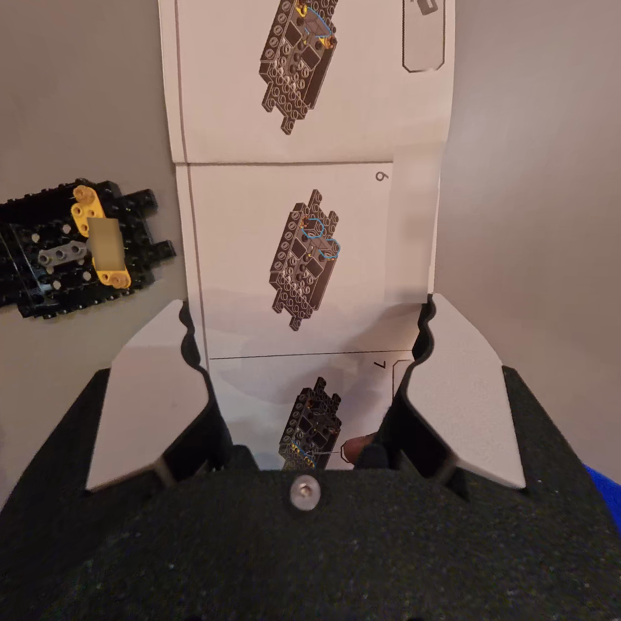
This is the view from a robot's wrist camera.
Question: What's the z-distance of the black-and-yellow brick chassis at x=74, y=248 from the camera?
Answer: 12.8 cm

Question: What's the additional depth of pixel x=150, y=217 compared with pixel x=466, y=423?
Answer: 6.5 cm

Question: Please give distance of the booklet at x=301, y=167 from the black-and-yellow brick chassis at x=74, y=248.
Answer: 11.8 cm

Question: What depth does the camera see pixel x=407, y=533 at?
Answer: 4.4 cm

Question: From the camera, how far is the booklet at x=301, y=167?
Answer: 12.8 cm

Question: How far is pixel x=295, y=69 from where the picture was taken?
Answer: 12.1 cm

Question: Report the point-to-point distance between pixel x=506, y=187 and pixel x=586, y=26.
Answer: 7.6 cm

